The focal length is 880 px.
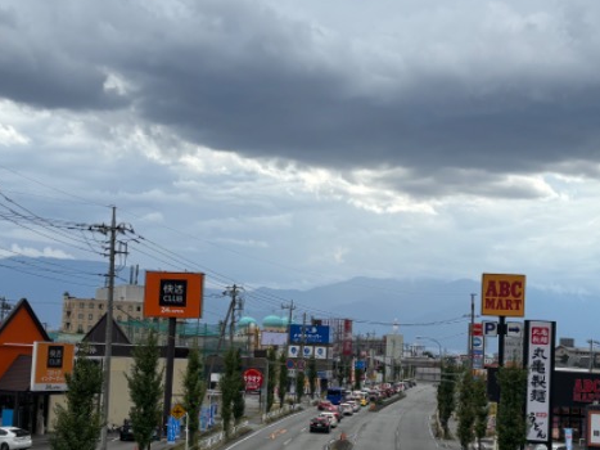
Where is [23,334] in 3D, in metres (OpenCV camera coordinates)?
(-22.15, 8.88, 71.81)

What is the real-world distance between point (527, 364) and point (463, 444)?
1079 centimetres

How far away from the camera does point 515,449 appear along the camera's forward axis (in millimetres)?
48138

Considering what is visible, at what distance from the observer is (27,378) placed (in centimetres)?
6937

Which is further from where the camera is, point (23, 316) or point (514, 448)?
point (23, 316)

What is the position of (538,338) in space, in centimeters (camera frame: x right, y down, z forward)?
(1624, 774, 5907)

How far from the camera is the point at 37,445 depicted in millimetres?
65901

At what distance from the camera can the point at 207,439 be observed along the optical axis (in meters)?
68.5

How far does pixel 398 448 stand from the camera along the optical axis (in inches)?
2935

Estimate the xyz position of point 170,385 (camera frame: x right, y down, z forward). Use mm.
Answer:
(-10926, 13536, 74642)

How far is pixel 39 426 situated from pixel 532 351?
131 feet

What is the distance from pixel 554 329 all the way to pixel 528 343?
2.03 m

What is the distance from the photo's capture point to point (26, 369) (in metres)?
70.2

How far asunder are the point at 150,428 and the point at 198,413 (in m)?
14.5

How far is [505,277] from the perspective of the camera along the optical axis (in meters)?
70.0

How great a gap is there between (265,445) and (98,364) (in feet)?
103

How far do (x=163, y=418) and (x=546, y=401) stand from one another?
107 ft

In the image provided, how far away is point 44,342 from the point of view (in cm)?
6754

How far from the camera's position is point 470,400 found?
65.6 m

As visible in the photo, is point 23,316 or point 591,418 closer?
point 591,418
